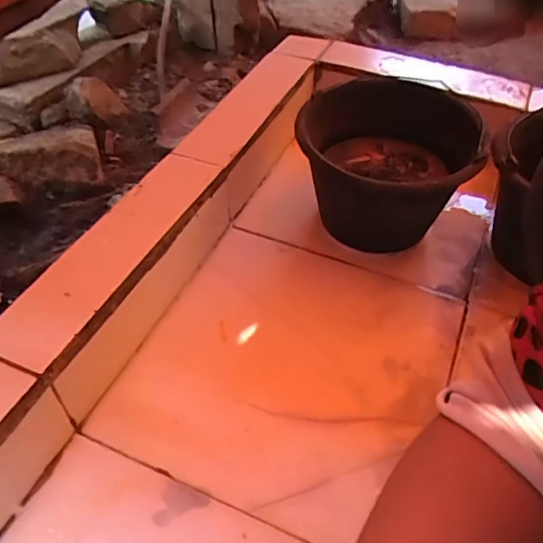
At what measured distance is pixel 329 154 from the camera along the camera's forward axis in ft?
2.696

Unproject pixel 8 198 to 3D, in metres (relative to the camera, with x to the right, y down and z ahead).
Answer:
(-0.462, -0.128, 0.919)

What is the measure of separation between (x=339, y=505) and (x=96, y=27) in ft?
4.093

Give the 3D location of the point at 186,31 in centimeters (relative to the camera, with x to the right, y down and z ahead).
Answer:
(-22.7, -64.4, 140.6)

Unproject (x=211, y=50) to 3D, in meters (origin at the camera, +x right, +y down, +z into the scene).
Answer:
(-0.168, -0.621, 1.468)

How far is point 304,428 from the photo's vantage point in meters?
0.612

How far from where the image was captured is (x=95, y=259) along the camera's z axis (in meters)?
0.632

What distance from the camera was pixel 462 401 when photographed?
29.3 cm

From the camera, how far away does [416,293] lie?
748 mm

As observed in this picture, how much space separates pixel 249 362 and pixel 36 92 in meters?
0.811

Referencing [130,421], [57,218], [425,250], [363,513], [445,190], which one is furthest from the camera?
[57,218]

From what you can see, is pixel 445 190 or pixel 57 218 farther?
pixel 57 218

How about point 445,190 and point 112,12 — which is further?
point 112,12

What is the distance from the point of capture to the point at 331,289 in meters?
0.751

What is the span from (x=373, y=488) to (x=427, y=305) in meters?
0.277

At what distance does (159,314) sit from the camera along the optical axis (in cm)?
71.0

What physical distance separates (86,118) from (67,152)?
125 millimetres

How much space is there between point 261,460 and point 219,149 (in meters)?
0.453

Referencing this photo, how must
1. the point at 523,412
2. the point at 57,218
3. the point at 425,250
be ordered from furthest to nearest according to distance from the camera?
the point at 57,218, the point at 425,250, the point at 523,412

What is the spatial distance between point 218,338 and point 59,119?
2.258 ft

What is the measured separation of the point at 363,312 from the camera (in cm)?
72.1

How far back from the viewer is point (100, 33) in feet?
4.339

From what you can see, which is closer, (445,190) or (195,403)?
(195,403)
